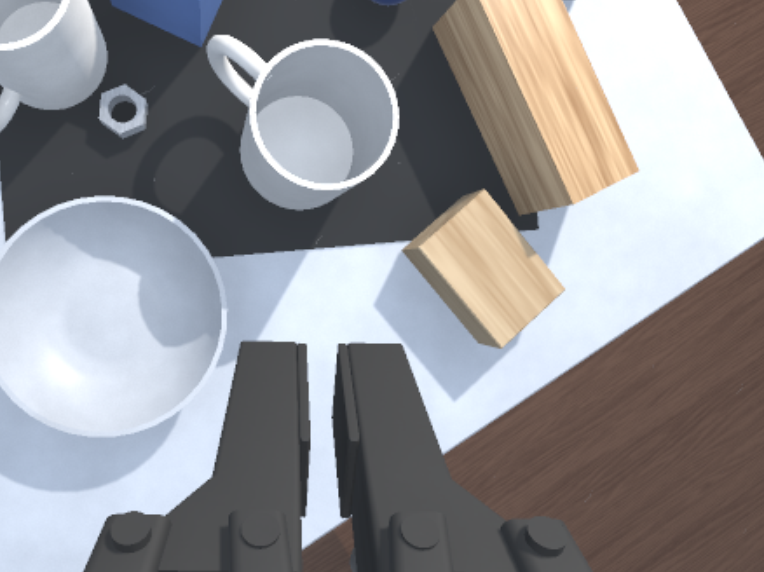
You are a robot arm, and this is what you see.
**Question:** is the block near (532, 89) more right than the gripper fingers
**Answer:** yes

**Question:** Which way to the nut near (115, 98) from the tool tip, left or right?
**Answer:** left

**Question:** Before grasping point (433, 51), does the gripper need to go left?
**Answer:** no

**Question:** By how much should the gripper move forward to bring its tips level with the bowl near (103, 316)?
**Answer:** 222 mm

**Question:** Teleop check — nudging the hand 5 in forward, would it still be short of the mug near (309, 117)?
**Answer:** yes

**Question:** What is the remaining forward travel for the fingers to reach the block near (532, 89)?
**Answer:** 265 mm

